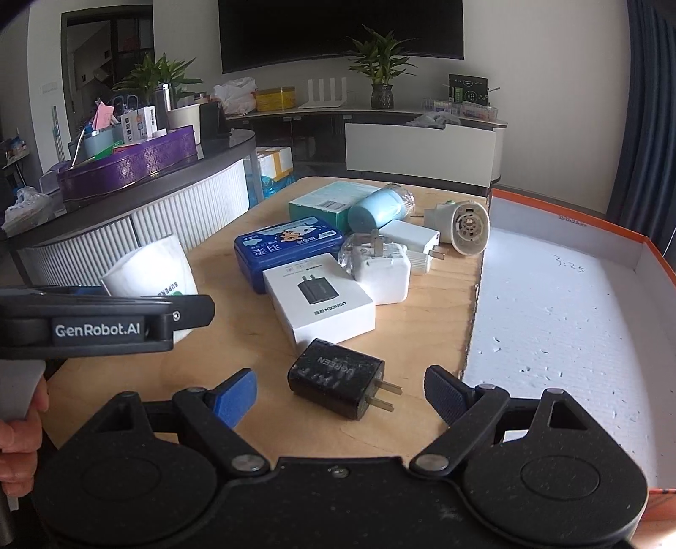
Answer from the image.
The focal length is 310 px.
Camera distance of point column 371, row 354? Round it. 19 cm
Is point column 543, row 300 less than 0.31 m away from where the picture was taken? yes
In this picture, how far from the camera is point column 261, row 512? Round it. 4 cm
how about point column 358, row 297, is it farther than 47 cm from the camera no
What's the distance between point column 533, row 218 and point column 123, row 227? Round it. 63 cm
